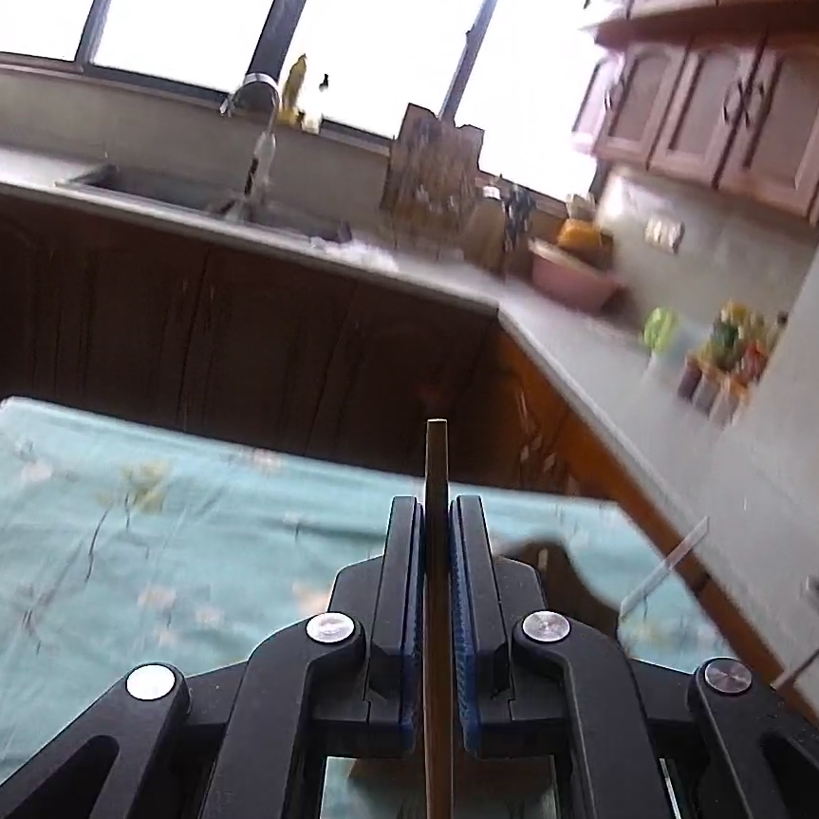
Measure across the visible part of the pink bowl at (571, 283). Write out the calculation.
True span: about 28.8 cm
Edges: (531, 261), (608, 300)
Apparent span = sqrt((608 - 531)^2 + (300 - 261)^2) = 86 px
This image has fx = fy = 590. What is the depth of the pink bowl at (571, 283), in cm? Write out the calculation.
Depth = focal length * true span / apparent span = 590 * 28.8 / 86 = 197.6 cm
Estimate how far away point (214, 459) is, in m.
0.590
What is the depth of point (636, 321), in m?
1.802
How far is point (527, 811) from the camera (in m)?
0.329
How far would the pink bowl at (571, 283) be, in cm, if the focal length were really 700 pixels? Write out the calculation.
Depth = focal length * true span / apparent span = 700 * 28.8 / 86 = 234.4 cm
